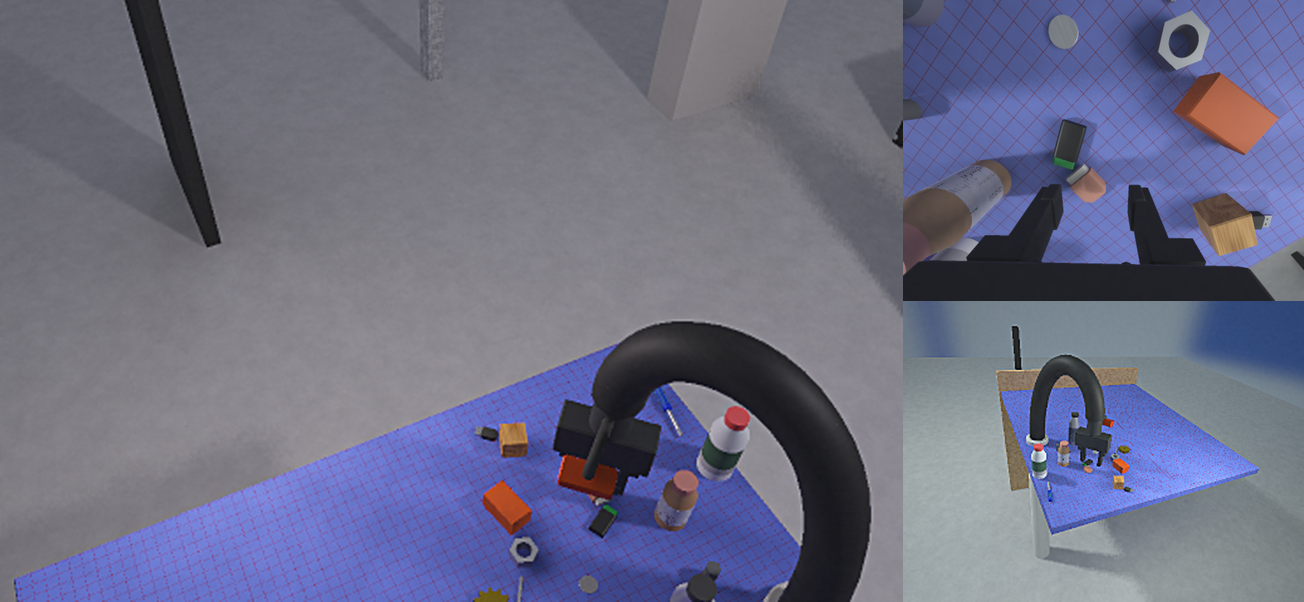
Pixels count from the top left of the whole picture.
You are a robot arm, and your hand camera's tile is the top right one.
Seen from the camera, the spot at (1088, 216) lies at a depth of 0.189 m.
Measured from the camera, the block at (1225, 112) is 0.125 m away.
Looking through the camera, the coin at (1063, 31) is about 0.136 m away.
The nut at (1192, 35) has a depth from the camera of 0.129 m.
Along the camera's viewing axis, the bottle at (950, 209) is 0.113 m out.
